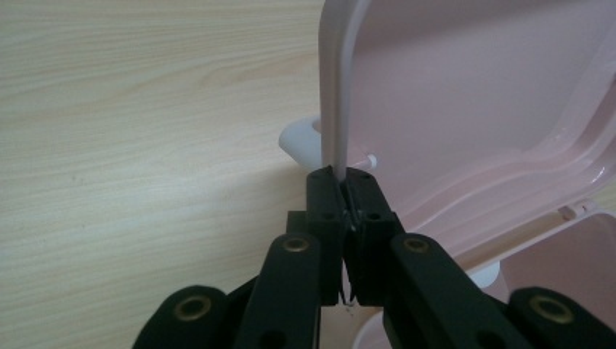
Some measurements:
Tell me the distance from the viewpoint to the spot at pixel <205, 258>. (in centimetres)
27.2 centimetres
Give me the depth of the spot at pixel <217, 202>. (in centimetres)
27.9 centimetres
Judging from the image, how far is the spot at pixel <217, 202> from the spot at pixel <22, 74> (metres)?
0.187 metres
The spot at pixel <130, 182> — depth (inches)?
10.4 inches
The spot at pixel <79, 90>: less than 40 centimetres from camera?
Yes
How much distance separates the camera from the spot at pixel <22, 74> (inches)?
10.0 inches
